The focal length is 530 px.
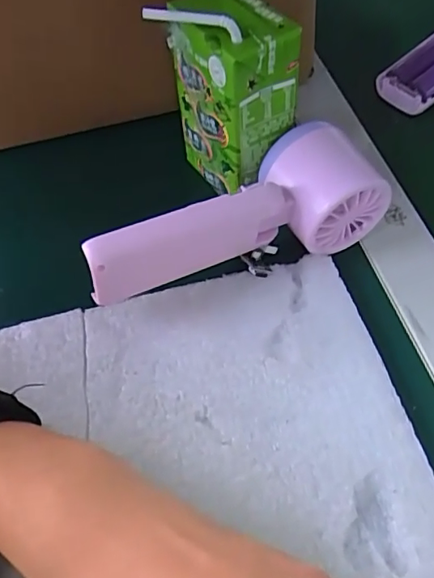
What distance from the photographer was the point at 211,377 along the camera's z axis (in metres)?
0.26

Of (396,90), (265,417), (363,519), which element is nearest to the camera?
(363,519)

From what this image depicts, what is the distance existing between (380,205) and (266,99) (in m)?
0.08

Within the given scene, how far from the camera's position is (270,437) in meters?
0.24

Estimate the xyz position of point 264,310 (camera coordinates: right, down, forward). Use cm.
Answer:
(2.5, 1.1, 28.1)

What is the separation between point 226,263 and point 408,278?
105 mm

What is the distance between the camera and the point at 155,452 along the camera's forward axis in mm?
243

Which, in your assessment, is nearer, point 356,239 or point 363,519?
point 363,519

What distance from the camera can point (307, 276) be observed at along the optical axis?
0.29 meters

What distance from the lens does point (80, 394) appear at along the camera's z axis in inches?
10.29

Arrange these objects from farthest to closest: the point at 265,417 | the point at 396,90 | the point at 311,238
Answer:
the point at 396,90, the point at 311,238, the point at 265,417

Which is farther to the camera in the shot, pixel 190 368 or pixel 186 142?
pixel 186 142

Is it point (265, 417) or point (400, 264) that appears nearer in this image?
point (265, 417)

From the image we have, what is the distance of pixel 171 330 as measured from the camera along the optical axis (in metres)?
0.28

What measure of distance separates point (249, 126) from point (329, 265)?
88mm

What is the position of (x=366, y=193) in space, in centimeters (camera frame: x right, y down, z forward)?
(7.7, -5.0, 27.5)

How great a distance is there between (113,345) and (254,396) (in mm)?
78

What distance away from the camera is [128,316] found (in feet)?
0.94

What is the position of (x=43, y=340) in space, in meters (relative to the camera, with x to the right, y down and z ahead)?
(-0.092, 0.027, 0.280)

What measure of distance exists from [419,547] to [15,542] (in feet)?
0.51

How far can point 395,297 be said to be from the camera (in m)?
0.30

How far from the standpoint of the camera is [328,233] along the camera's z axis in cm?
28.6

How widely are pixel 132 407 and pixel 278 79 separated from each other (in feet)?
0.59
